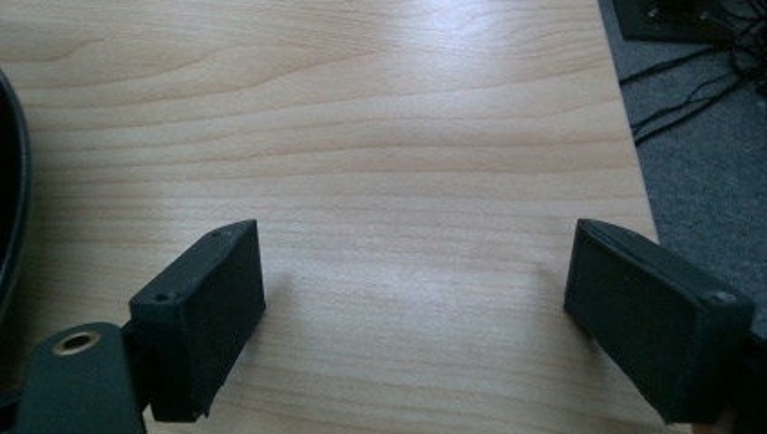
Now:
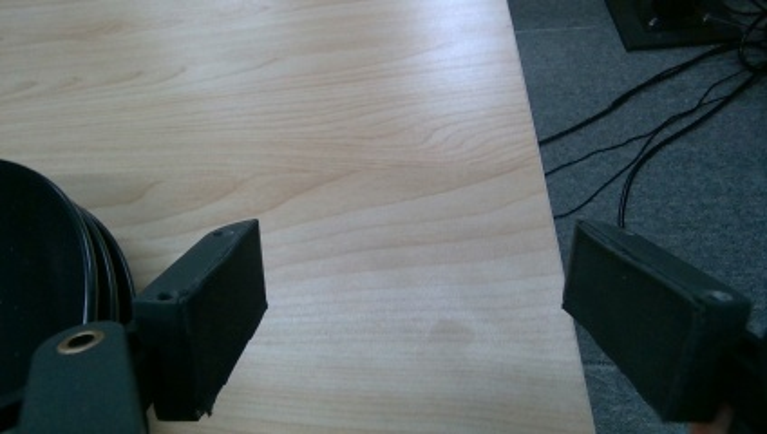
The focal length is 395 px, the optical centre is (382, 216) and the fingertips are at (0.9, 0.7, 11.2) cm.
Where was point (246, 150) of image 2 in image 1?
[224, 15]
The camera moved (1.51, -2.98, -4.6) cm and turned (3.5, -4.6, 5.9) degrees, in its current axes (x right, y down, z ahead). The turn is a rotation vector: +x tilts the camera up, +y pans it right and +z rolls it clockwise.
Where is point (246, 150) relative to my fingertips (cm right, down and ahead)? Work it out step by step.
Same point in image 1: (224, 15)
Lens distortion: small
Corrected for the turn = (224, 15) rotated by (-3.5, 4.6, -5.9) degrees = (246, 64)
Shift in y = 64 - 150 = -86 px
Pixels from centre = 64 - 216 = -152 px
Depth = (focal length * move down - pixels from centre * move ahead) / shift = (395 * (-2.98) - (-152) * (-4.6)) / (-86) = (-1177.1 - 699.2) / (-86) = -1876.3 / (-86) = 21.8 cm
Right of the camera = (x - centre x) * depth / focal length = (246 - 382) * 21.8 / 395 = -7.5 cm
Down from the camera = (y - centre y) * depth / focal length = (150 - 216) * 21.8 / 395 = -3.6 cm
Offset = (right, down, depth) - fingertips = (-7.5, -3.6, 21.8) - (0.9, 0.7, 11.2) = (-8.4, -4.3, 10.6) cm
Between the fingers? no
